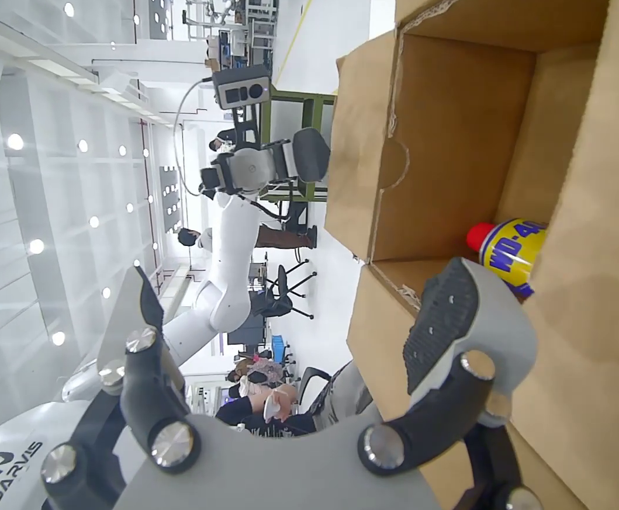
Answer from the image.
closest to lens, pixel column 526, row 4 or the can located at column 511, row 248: Pixel column 526, row 4
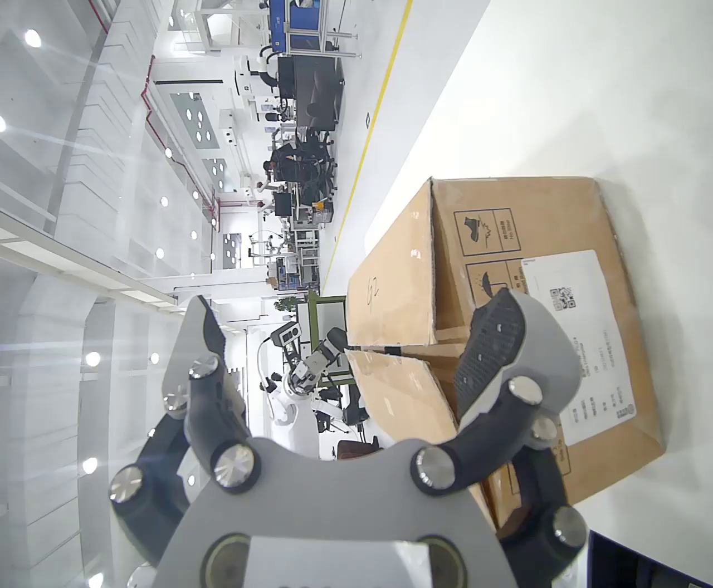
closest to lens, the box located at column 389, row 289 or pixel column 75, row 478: The box located at column 389, row 289
